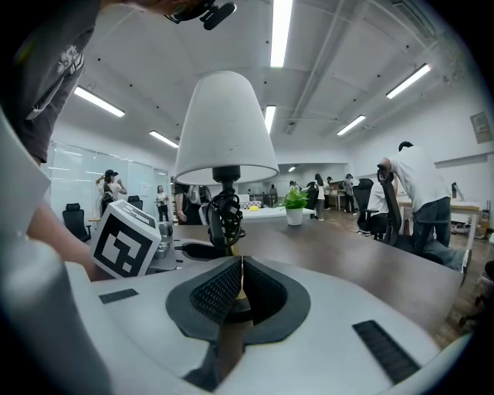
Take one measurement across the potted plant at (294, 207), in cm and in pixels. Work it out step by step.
Real span ≈ 12.6 cm
Endpoints: (282, 204), (303, 210)
Span in pixels = √((303 − 282)² + (210 − 204)²) = 22 px
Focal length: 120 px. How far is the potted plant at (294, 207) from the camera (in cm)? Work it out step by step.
Depth = focal length × real span / span in pixels = 120 × 12.6 / 22 = 68.7 cm
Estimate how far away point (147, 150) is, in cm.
309.6
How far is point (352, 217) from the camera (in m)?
2.981
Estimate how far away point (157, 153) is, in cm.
351.7
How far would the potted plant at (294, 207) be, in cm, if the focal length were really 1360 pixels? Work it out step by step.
Depth = focal length × real span / span in pixels = 1360 × 12.6 / 22 = 778.9 cm
